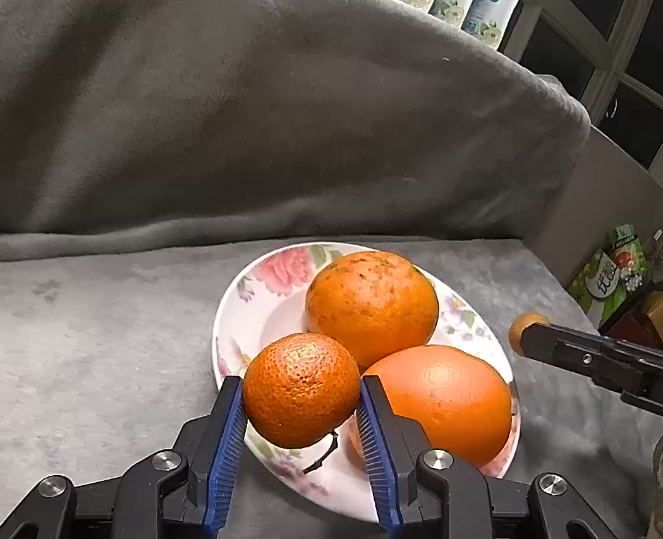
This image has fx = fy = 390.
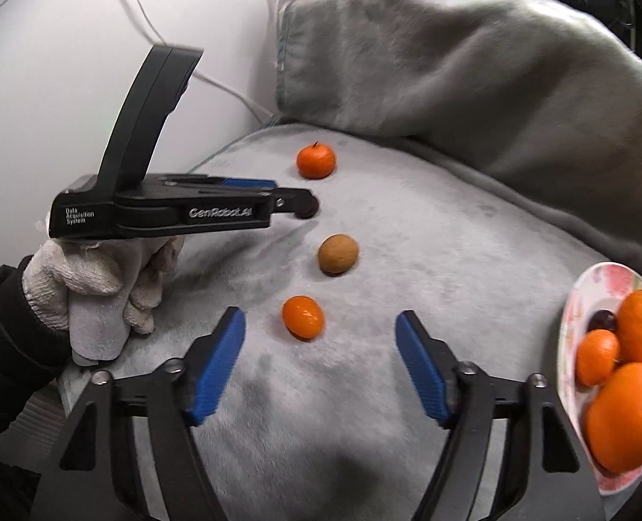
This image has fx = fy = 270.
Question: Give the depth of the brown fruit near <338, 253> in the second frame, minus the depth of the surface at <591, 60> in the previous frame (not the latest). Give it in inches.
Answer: -44.6

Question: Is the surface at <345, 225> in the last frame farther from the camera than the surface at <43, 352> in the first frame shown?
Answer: yes

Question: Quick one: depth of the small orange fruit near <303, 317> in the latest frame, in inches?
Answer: 6.2

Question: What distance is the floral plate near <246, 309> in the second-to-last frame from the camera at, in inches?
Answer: 7.8

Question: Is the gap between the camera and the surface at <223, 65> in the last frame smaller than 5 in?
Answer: no

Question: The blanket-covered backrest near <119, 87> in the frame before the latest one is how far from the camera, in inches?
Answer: 6.9

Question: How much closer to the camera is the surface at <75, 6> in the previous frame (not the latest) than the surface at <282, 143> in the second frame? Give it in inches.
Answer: 7.9

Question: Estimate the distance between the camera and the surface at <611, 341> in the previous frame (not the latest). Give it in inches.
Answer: 6.3

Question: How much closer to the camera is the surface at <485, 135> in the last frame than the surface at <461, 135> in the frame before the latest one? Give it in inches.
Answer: 4.0

